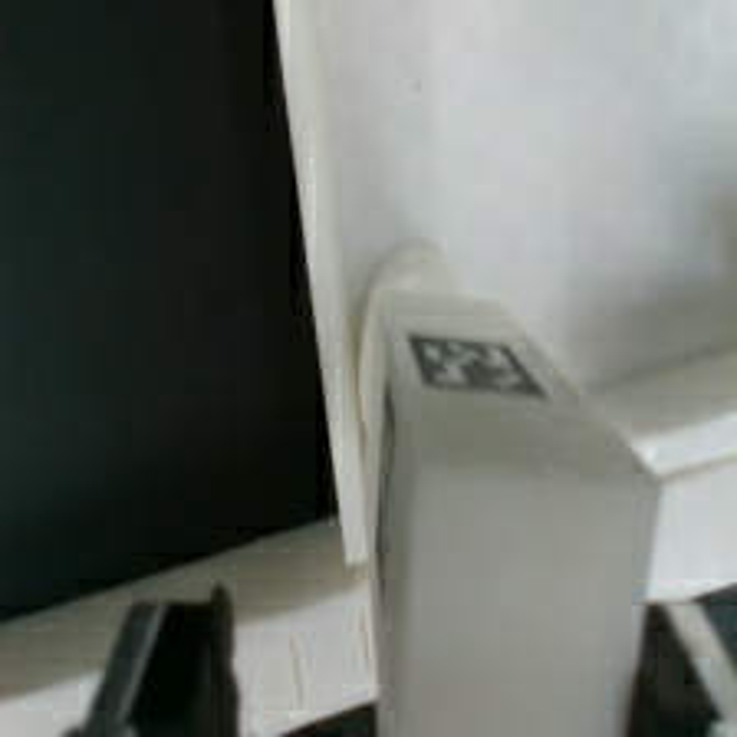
Q: I'd like the distance from the camera to the point at (x=498, y=281). (Unit: cm)
A: About 15.5 centimeters.
Q: The point at (x=202, y=435) — depth in cm?
A: About 16.6 centimeters.
Q: Estimate the camera's range to the point at (x=337, y=472). (Unit: cm)
A: About 13.5 centimeters.
Q: what depth is the point at (x=580, y=103) at
(Unit: cm)
A: About 14.7 centimeters.
Q: How far would I have to move to get from the point at (x=202, y=435) to the point at (x=301, y=633) in a straight line in cm?
A: About 5.0 centimeters.
Q: So is the point at (x=301, y=633) further from the camera than 11 centimeters, would you say?
A: Yes.
